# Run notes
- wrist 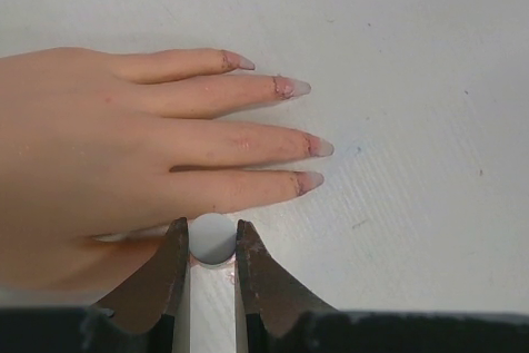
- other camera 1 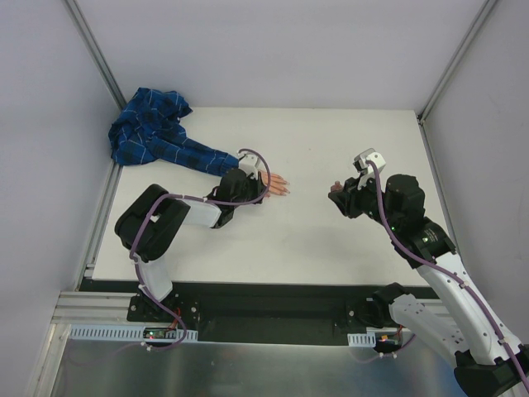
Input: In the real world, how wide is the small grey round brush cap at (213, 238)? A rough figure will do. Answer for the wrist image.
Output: ~13 mm
